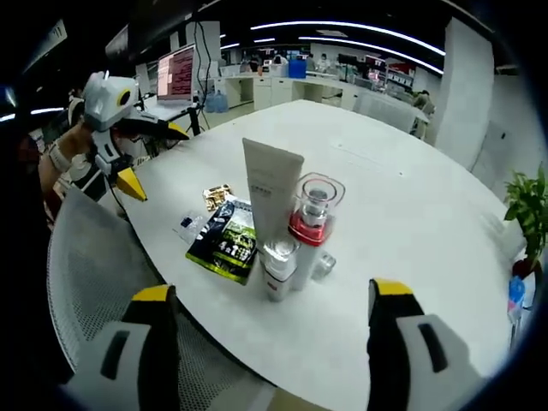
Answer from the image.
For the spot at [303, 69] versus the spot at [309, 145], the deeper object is the spot at [303, 69].
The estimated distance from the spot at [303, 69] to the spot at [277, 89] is 56 centimetres.
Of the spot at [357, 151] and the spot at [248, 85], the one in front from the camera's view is the spot at [357, 151].
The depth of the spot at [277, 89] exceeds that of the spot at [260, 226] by 220 centimetres.
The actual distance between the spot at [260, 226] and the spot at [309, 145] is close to 43 centimetres.
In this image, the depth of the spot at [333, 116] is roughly 81 centimetres.
